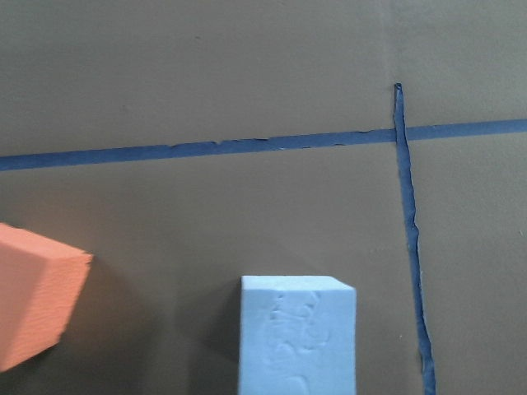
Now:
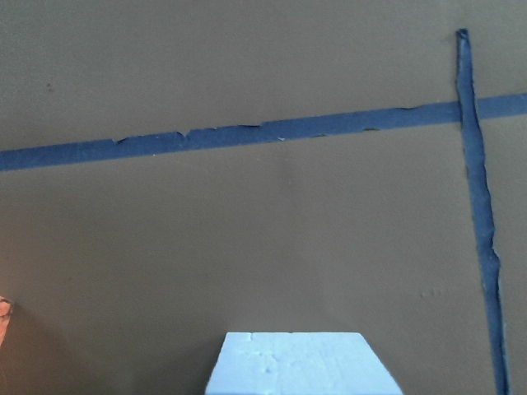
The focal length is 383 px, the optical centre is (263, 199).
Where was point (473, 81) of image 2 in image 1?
[403, 116]
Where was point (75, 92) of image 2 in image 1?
[142, 112]
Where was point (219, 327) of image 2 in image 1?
[237, 272]
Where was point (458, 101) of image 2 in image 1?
[394, 128]
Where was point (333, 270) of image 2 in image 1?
[313, 235]
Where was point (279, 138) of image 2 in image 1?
[280, 148]
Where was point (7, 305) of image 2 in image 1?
[89, 256]
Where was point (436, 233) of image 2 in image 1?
[379, 212]
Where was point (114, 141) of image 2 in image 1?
[170, 146]
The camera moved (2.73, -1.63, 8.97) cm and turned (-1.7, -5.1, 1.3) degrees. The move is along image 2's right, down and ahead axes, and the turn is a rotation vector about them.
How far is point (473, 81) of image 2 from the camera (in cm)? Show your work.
In image 1: (403, 116)
Lens distortion: small
With the camera's turn undone = (403, 116) rotated by (1.7, 5.1, -1.3) degrees = (442, 97)
Shift in x = 442 − 473 = -31 px
Pixels from centre = 442 − 263 = 179 px
Depth = (focal length × move right − pixels from centre × move ahead) ÷ shift = (383 × 2.73 − 179 × 8.97) ÷ (-31) = (1045.59 − 1605.63) ÷ (-31) = -560.04 ÷ (-31) = 18.1 cm
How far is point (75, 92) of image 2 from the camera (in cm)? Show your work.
In image 1: (142, 112)
Lens distortion: small
With the camera's turn undone = (142, 112) rotated by (1.7, 5.1, -1.3) degrees = (176, 105)
Shift in x = 176 − 75 = 101 px
Pixels from centre = 176 − 263 = -87 px
Depth = (focal length × move right − pixels from centre × move ahead) ÷ shift = (383 × 2.73 − (-87) × 8.97) ÷ 101 = (1045.59 − (-780.39)) ÷ 101 = 1825.98 ÷ 101 = 18.1 cm
